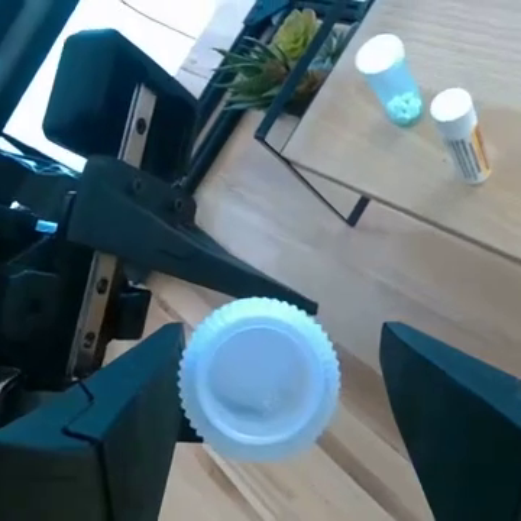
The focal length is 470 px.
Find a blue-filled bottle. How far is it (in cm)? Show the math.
Location: (379, 55)
Opposite edges: (372, 88), (410, 74)
Size in the image = √((410 - 372)² + (88 - 74)²) = 40 px
Physical size ≈ 2.4 cm
Distance from the camera = focal length × physical size / size in the image = 470 × 2.4 / 40 = 28.2 cm
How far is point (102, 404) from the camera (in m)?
0.067
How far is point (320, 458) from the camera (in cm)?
42.7
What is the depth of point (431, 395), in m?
0.083
